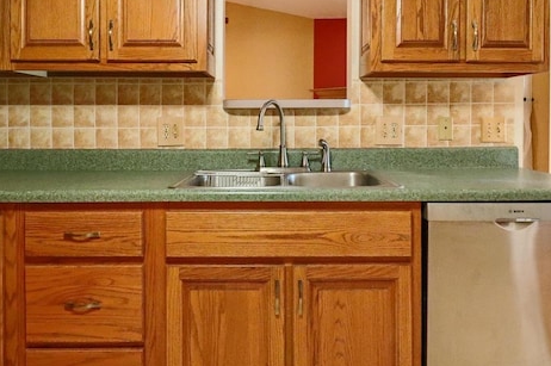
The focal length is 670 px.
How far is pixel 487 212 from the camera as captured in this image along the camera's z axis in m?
1.93

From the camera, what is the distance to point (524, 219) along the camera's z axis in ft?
6.35

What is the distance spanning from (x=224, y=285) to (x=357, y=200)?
0.46 meters

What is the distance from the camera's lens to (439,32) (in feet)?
7.66

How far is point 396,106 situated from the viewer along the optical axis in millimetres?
2664

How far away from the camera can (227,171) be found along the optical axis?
2.55m

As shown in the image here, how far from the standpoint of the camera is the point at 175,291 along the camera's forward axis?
195 centimetres

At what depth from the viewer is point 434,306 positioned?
1952mm

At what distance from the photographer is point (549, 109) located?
4.41m

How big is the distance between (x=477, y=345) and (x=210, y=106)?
4.42ft

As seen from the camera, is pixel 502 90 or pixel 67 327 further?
pixel 502 90

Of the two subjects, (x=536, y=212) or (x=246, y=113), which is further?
(x=246, y=113)

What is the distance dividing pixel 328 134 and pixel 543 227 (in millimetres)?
969

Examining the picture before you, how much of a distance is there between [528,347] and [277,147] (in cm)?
120

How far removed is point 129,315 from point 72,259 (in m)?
0.24

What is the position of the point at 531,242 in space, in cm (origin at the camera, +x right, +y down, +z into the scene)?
(75, 17, 195)

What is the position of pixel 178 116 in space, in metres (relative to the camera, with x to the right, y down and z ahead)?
(-0.38, -0.26, 2.64)

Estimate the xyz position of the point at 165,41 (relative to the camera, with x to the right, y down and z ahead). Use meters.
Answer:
(-0.38, -0.48, 2.30)

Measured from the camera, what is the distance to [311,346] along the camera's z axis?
196 centimetres

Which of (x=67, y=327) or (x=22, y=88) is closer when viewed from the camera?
(x=67, y=327)

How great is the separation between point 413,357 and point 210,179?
995 mm
